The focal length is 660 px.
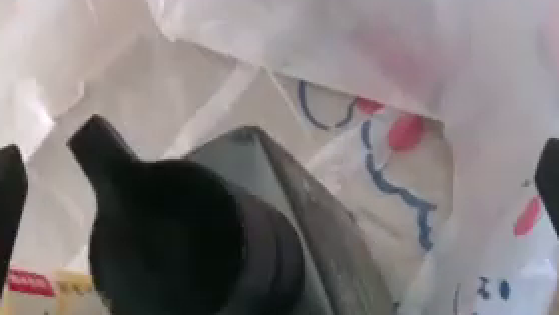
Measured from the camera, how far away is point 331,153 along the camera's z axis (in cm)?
24.3

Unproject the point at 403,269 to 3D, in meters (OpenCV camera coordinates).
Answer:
(0.041, 0.038, 0.222)

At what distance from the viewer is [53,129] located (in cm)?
28.4

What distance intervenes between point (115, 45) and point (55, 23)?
26 millimetres

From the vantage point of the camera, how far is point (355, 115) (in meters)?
0.241

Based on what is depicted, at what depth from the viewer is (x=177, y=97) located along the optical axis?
10.60 inches

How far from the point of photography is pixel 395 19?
221mm

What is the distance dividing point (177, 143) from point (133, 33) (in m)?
0.049

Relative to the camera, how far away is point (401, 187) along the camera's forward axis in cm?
22.8

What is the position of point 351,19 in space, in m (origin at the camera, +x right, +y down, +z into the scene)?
(0.024, -0.048, 0.235)

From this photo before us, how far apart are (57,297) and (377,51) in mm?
137

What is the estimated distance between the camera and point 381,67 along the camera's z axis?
23.0 centimetres

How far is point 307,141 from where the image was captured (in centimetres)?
24.8

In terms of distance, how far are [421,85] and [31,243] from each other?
0.580 ft
